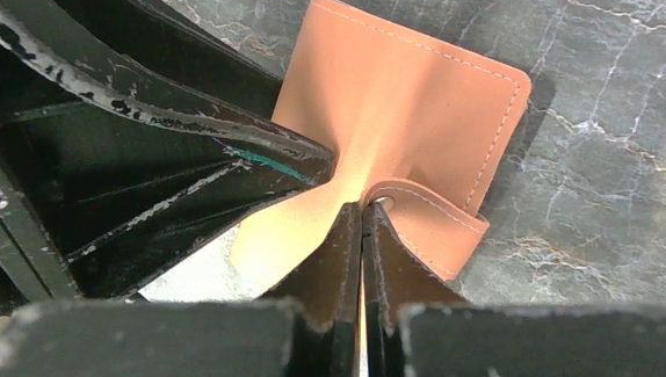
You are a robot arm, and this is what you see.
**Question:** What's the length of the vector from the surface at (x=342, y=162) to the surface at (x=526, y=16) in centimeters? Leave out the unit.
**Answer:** 7.1

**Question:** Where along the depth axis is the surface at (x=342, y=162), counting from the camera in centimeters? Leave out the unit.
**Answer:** 16.2

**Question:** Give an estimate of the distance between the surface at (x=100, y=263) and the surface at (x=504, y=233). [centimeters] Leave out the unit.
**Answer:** 11.6

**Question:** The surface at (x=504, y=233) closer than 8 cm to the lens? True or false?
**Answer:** False.

